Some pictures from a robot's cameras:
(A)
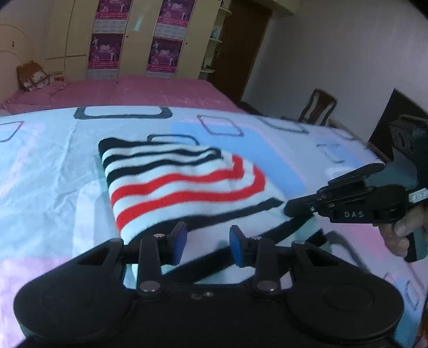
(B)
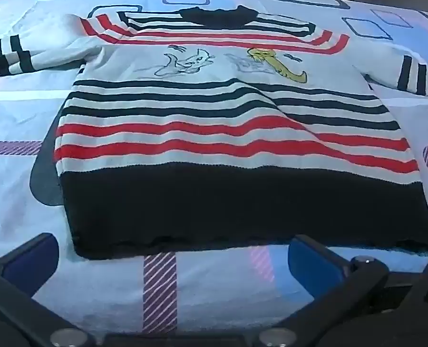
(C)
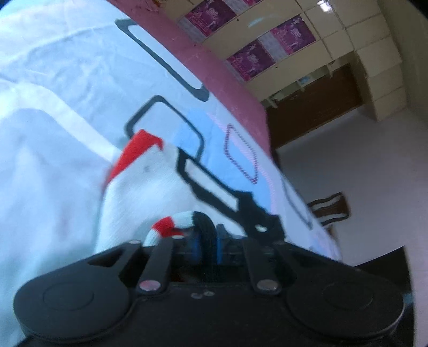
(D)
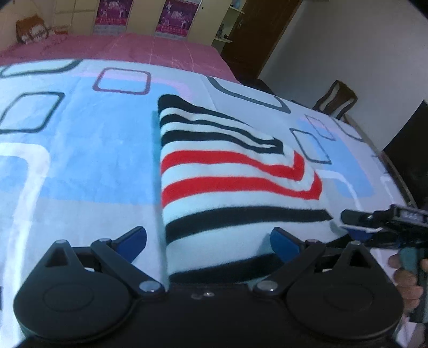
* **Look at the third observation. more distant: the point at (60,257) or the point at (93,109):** the point at (93,109)
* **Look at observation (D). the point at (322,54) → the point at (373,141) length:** 134cm
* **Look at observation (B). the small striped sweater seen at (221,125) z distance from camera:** 39cm
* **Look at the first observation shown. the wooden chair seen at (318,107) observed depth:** 217cm
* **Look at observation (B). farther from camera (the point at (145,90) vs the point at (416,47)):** the point at (416,47)
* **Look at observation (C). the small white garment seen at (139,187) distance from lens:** 16cm
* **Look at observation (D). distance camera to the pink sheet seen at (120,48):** 99cm
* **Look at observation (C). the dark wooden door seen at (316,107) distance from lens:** 269cm
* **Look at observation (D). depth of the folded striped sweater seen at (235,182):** 18cm
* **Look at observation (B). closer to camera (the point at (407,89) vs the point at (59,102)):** the point at (59,102)
